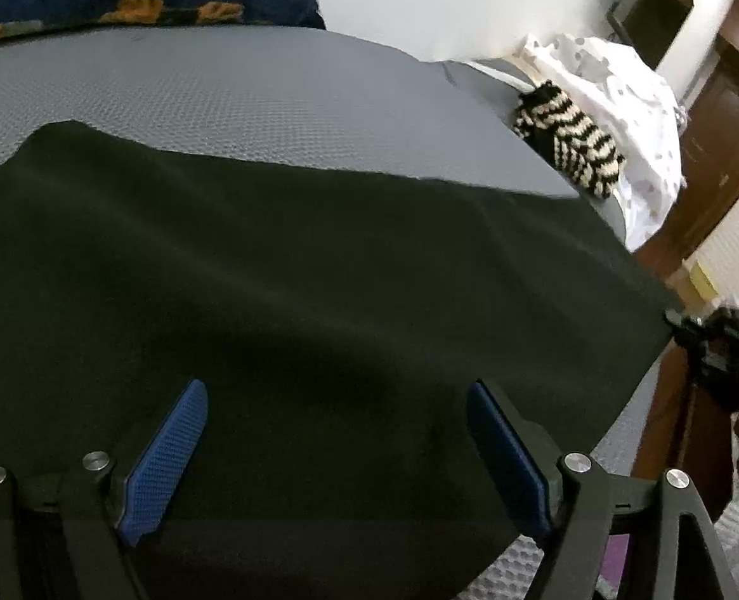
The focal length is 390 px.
Is point (422, 205) at a shallower depth than point (356, 548)? No
Estimate the distance from the camera to point (209, 595). Reply in plain English. 83 mm, roughly.
please estimate depth for point (621, 357)
Reply in plain English. The depth is 240 mm.
How far from the camera would you say point (234, 514) is? Reply in plain English. Maybe 102 mm.
Which of point (451, 590) and point (233, 583) is at the greater distance from the camera? Reply in plain English. Point (451, 590).
